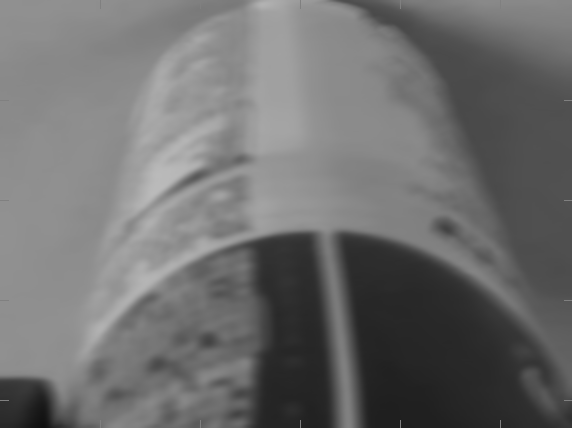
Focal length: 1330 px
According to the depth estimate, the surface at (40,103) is 22.9 centimetres from the camera.
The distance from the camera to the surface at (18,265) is 24.0 centimetres.
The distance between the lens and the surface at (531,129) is 23.0 centimetres.
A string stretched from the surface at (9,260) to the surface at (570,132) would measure 10.2 centimetres.
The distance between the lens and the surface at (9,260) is 24.0 centimetres.
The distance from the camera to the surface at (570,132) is 23.0 centimetres.
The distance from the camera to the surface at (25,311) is 24.3 centimetres.
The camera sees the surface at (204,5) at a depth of 22.3 centimetres.
